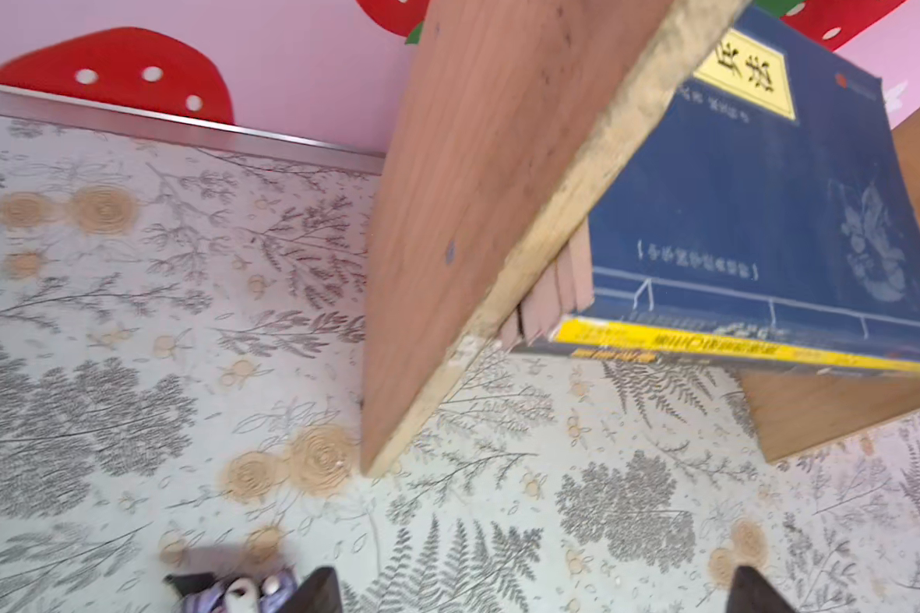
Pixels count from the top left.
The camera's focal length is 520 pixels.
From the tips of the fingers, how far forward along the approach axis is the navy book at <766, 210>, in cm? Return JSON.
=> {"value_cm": 12}
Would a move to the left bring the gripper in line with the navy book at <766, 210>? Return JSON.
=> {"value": false}
